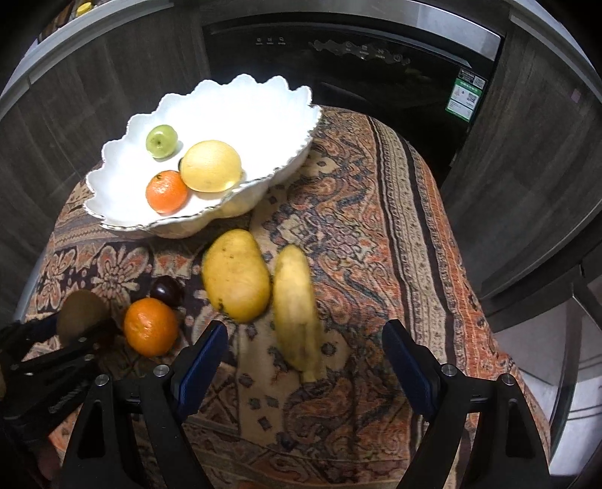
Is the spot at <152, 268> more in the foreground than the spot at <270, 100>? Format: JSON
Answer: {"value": true}
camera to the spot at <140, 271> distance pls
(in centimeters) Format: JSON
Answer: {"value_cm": 18.8}
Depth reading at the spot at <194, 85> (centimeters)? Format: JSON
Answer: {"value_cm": 43.2}
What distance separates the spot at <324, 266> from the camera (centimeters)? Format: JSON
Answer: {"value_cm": 18.8}
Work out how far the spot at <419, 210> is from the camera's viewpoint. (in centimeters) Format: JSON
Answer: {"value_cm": 21.6}
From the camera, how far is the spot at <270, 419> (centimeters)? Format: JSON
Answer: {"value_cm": 13.2}
